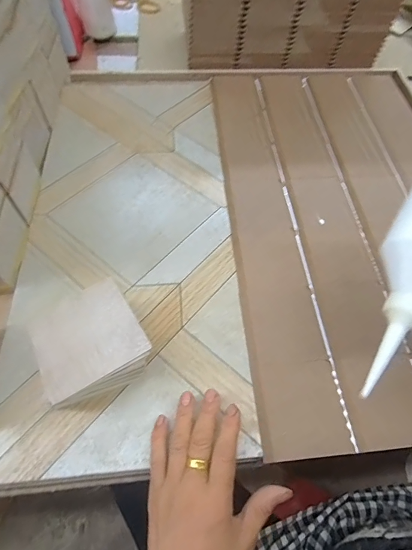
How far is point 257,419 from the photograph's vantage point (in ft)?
1.072

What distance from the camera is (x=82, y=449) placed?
31.2 centimetres

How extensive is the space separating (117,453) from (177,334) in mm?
124

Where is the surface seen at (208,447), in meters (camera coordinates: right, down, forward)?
(0.002, 0.143, 0.282)

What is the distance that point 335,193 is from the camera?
0.472m

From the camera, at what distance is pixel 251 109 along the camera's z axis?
57.3 cm

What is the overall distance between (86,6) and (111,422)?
707 millimetres

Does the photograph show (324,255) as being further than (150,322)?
Yes

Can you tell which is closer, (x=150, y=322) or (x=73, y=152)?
(x=150, y=322)

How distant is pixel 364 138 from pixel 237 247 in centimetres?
31.4

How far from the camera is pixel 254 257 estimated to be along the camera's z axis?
0.413 m

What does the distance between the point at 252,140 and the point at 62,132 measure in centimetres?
29.5

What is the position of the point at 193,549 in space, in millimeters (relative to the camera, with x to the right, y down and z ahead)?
(-9, 201, 251)

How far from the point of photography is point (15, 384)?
0.339 m

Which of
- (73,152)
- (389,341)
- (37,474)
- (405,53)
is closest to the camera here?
(389,341)

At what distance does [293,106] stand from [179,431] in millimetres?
545

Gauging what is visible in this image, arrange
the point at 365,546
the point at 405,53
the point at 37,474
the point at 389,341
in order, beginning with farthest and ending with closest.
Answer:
the point at 405,53
the point at 365,546
the point at 37,474
the point at 389,341

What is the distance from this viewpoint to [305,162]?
0.500 m

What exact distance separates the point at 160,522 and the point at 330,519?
229mm

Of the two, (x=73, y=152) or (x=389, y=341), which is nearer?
(x=389, y=341)

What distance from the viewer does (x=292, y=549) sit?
36.3 centimetres

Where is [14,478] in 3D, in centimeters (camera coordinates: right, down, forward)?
(-16.3, 17.4, 29.7)

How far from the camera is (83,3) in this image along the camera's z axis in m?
0.617
